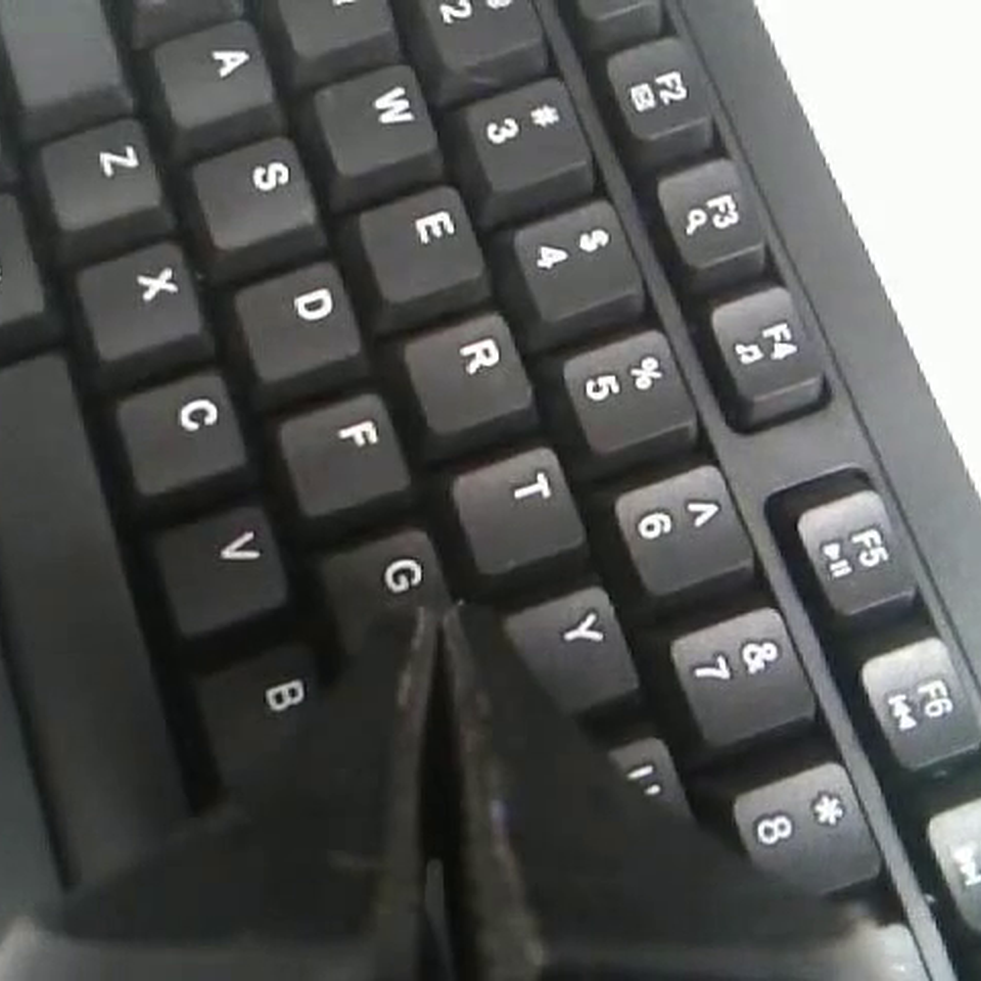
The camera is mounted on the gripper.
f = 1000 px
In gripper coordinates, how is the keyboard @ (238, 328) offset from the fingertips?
Left 26 mm; up 42 mm; forward 31 mm
